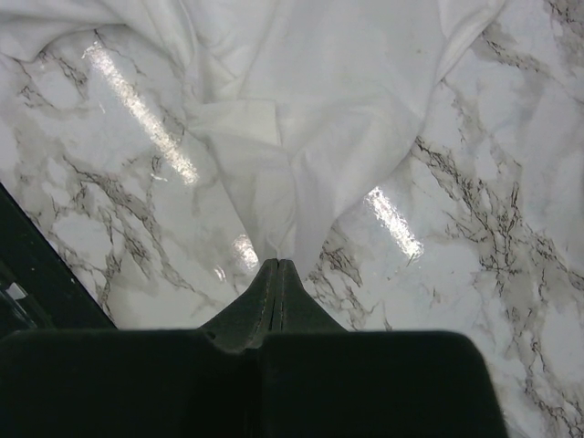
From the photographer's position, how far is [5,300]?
0.32 m

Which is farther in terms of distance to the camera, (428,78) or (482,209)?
(482,209)

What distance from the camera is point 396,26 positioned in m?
0.27

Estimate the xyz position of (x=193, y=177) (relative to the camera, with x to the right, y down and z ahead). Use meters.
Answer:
(-0.085, -0.037, 0.302)

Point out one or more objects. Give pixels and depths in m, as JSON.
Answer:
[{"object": "t-shirt", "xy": [301, 109], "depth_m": 0.273}]

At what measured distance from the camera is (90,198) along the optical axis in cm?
30.7

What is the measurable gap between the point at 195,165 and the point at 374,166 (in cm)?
14.6

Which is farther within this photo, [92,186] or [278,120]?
[92,186]

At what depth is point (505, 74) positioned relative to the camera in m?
0.28

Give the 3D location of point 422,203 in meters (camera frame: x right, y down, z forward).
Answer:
(0.107, -0.015, 0.300)

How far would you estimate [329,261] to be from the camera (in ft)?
1.02

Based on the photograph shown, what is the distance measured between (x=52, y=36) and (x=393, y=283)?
0.35 meters

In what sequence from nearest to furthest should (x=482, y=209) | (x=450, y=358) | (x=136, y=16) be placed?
(x=450, y=358) → (x=136, y=16) → (x=482, y=209)

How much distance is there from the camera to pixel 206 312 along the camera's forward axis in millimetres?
322

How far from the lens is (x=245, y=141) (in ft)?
0.86

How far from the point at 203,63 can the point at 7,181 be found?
0.659 feet

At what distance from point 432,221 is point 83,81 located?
12.28 inches

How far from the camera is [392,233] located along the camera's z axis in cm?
30.5
